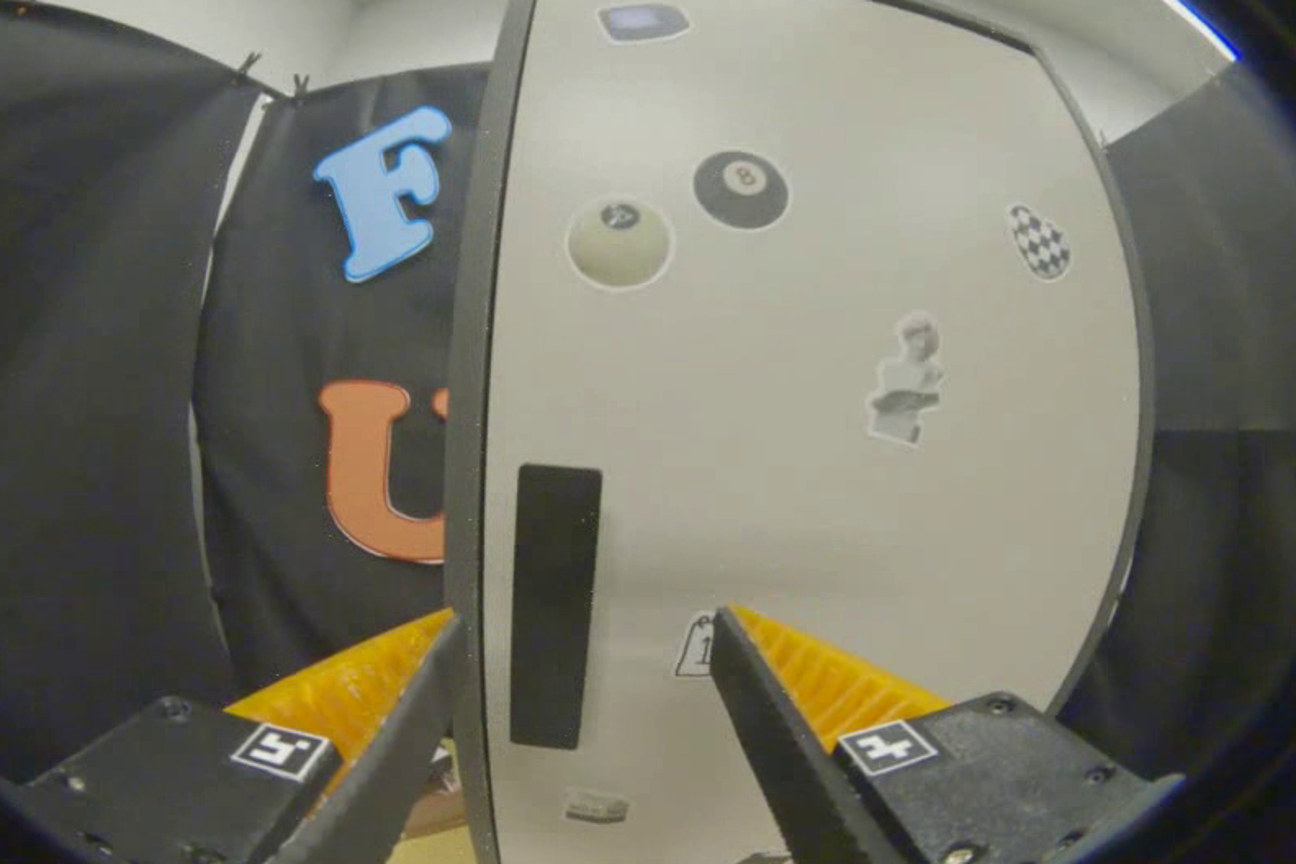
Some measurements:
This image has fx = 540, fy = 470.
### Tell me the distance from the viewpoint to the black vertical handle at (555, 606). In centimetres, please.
About 22.9 centimetres

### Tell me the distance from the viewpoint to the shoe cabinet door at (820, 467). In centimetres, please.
About 21.2 centimetres

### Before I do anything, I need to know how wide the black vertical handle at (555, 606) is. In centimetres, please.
About 3.6 centimetres

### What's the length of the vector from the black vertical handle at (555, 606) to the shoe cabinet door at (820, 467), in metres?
About 0.136 metres

